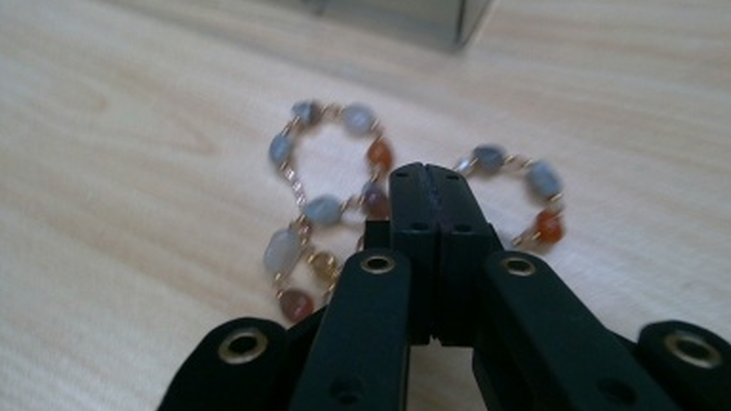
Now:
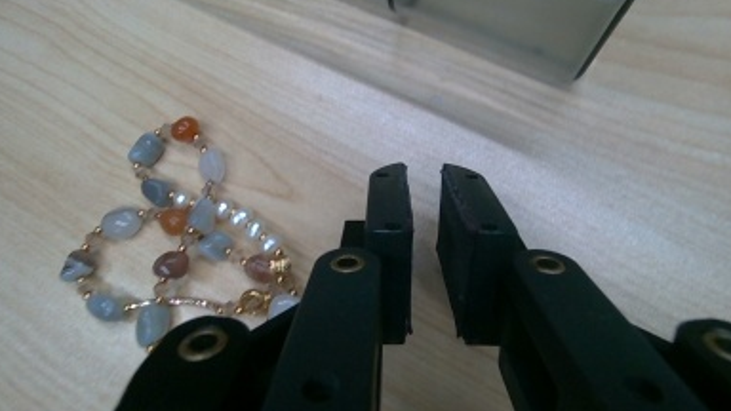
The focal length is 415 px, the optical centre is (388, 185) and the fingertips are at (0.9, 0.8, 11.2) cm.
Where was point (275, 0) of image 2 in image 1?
[208, 7]
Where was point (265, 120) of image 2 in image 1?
[194, 92]
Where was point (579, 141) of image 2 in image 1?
[469, 92]
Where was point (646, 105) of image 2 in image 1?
[523, 63]
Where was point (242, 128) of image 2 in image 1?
[172, 99]
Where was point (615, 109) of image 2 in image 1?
[497, 67]
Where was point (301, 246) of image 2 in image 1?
[212, 195]
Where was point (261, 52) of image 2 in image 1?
[193, 43]
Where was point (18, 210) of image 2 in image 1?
out of view
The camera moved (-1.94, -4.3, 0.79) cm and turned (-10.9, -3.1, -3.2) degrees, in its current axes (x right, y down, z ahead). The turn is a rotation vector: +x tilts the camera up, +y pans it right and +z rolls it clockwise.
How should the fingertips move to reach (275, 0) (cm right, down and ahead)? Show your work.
In image 1: (208, 7)
Lens distortion: small
Without the rotation = (208, 7) rotated by (10.9, 3.1, 3.2) degrees = (229, -101)
Parallax in y = -101 - 0 = -101 px
Pixels from centre = -101 - 185 = -286 px
Depth = (focal length * move down - pixels from centre * move ahead) / parallax = (415 * (-4.3) - (-286) * 0.79) / (-101) = (-1784.5 - (-225.94)) / (-101) = -1558.56 / (-101) = 15.4 cm
Right of the camera = (x - centre x) * depth / focal length = (275 - 388) * 15.4 / 415 = -4.2 cm
Down from the camera = (y - centre y) * depth / focal length = (0 - 185) * 15.4 / 415 = -6.9 cm
Offset = (right, down, depth) - fingertips = (-4.2, -6.9, 15.4) - (0.9, 0.8, 11.2) = (-5.1, -7.7, 4.2) cm
Would the fingertips close on that exact spot? no
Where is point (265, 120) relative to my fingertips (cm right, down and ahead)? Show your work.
In image 1: (194, 92)
Lens distortion: small
Without the rotation = (194, 92) rotated by (10.9, 3.1, 3.2) degrees = (217, -3)
Parallax in y = -3 - 120 = -123 px
Pixels from centre = -3 - 185 = -188 px
Depth = (focal length * move down - pixels from centre * move ahead) / parallax = (415 * (-4.3) - (-188) * 0.79) / (-123) = (-1784.5 - (-148.52)) / (-123) = -1635.98 / (-123) = 13.3 cm
Right of the camera = (x - centre x) * depth / focal length = (265 - 388) * 13.3 / 415 = -3.9 cm
Down from the camera = (y - centre y) * depth / focal length = (120 - 185) * 13.3 / 415 = -2.1 cm
Offset = (right, down, depth) - fingertips = (-3.9, -2.1, 13.3) - (0.9, 0.8, 11.2) = (-4.8, -2.9, 2.1) cm
Would the fingertips close on that exact spot? no
